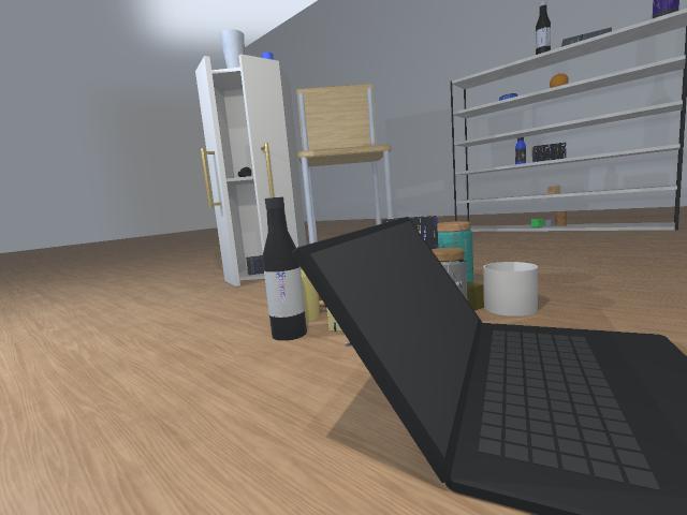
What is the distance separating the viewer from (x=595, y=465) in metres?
0.253

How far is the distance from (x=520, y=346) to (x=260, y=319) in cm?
46.2

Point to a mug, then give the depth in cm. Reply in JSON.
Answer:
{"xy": [511, 288], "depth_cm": 58.8}

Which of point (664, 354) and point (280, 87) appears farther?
point (280, 87)

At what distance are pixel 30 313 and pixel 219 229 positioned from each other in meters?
0.512

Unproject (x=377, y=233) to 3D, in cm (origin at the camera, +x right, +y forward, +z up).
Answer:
(4.0, 41.8, 2.9)

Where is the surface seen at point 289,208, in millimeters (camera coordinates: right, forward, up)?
(-160, 1033, 144)

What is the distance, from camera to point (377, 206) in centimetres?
203.1

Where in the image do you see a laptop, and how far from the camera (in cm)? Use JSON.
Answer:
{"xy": [509, 385], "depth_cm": 36.3}

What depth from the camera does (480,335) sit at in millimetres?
499

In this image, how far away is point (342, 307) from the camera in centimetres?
27.3

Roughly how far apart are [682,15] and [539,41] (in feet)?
1.553

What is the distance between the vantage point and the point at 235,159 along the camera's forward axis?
1191 mm

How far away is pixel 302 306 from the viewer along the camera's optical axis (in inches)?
22.94

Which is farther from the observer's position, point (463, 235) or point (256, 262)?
point (256, 262)

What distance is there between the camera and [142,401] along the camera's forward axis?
419 millimetres

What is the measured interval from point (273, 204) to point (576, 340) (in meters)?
0.465

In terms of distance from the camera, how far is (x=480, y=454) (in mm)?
274

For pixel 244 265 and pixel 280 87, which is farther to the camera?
pixel 244 265

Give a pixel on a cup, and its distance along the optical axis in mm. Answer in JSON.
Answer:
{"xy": [232, 46], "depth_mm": 1008}

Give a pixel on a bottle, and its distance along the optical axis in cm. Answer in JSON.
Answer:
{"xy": [282, 277], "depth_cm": 55.6}
